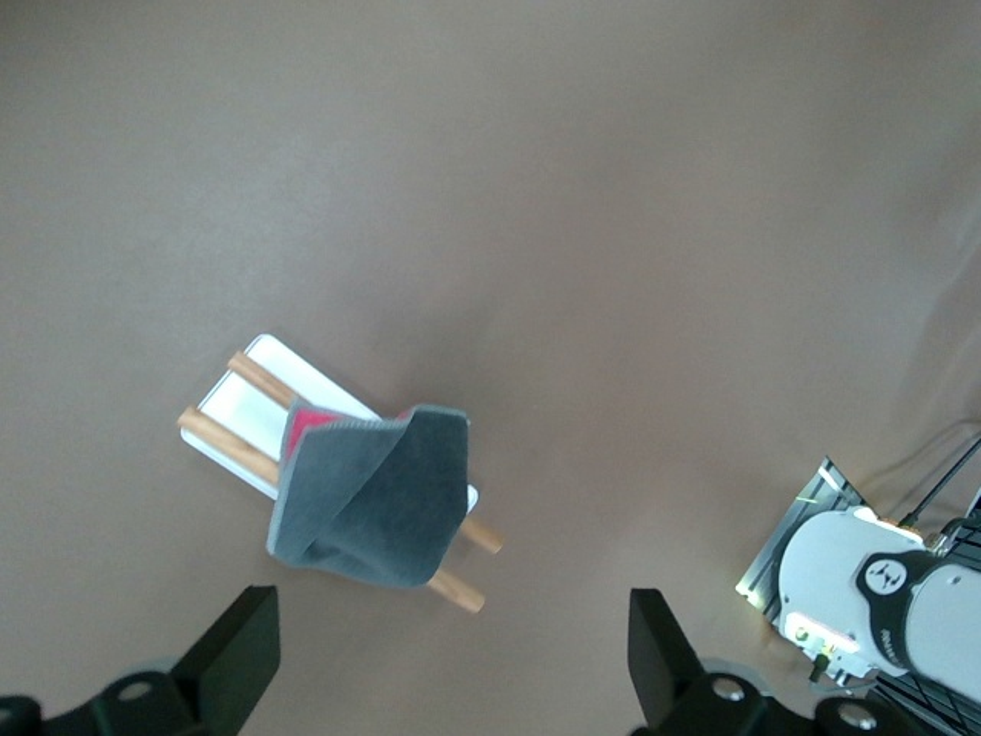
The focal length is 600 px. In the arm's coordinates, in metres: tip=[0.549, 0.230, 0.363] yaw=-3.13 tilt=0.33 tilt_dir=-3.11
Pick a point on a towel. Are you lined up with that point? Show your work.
Towel: at (376, 500)
Spot straight below the gripper: (366, 447)
Gap right in the picture: about 0.007 m
Gap up in the picture: about -0.039 m
Picture right, in the arm's axes = (cos(yaw), sin(yaw)) = (cos(-3.13), sin(-3.13)) = (-1.000, -0.012)
Picture up, in the arm's axes = (-sin(yaw), cos(yaw)) = (0.012, -1.000)
Move = gap right * picture right + gap up * picture up = 0.007 * (-1.000, -0.012) + (-0.039) * (0.012, -1.000) = (-0.007, 0.039) m
Target = tip + move = (0.549, 0.230) + (-0.007, 0.039) = (0.542, 0.269) m
Length of the move = sqrt((-0.007)^2 + 0.039^2) = 0.040 m
Lined up (within 0.02 m)? 0.040 >= 0.02, so no
